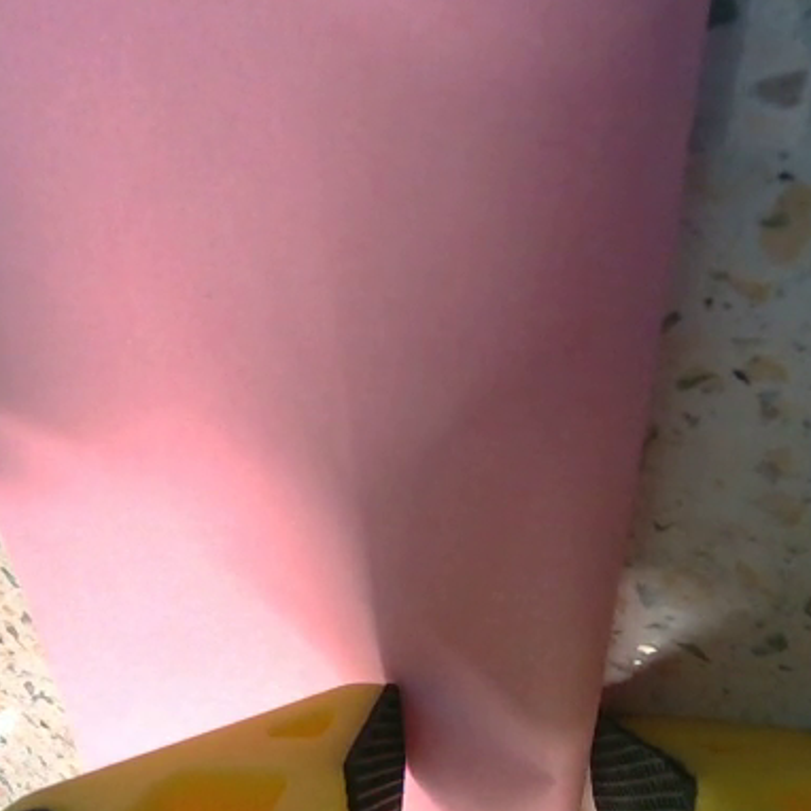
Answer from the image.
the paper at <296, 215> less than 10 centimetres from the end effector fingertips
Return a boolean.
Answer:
True
